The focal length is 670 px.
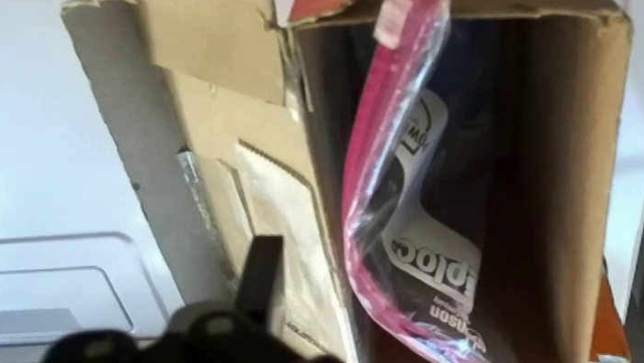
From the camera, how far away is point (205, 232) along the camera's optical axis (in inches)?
13.93

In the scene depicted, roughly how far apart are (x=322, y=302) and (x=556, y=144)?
0.418 feet

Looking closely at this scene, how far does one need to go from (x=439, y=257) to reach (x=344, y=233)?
0.08 metres

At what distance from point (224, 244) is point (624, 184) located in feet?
1.02

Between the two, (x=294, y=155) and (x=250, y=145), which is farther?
(x=250, y=145)

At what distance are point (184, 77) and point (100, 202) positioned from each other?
12.12 inches

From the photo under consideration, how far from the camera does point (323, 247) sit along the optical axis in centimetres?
26.8

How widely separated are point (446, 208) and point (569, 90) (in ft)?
0.32

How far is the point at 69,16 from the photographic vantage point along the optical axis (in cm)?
25.8

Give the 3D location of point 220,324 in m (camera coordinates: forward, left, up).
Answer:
(0.114, 0.017, -0.024)

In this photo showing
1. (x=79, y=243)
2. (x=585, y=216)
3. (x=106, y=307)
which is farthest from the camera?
(x=106, y=307)

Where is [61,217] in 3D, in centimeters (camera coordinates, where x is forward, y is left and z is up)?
(56.6, 21.8, -3.0)

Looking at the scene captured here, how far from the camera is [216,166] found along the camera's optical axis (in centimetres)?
30.6

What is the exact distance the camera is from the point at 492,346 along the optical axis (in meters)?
0.31

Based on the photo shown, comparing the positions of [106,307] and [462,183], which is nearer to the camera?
[462,183]

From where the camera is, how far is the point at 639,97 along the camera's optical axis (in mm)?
449

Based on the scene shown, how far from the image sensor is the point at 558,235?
317 millimetres

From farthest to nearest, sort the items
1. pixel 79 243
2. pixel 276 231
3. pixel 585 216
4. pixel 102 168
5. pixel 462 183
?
pixel 79 243
pixel 102 168
pixel 462 183
pixel 276 231
pixel 585 216

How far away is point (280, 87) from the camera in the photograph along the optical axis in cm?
21.8

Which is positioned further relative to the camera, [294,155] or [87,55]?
[87,55]

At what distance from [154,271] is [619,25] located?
47.9cm

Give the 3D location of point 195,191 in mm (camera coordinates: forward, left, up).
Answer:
(334, 63, -5)

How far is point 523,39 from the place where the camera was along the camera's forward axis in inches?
15.48
